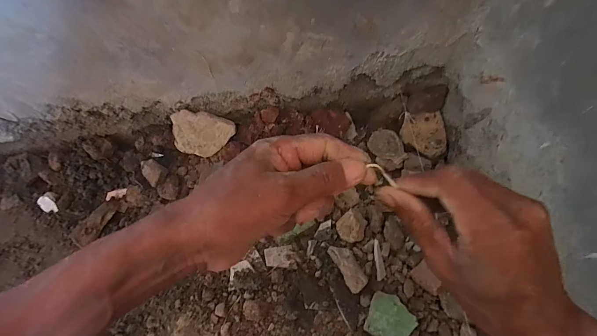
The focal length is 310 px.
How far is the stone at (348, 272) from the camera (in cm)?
58.9
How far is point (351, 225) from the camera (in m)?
0.60
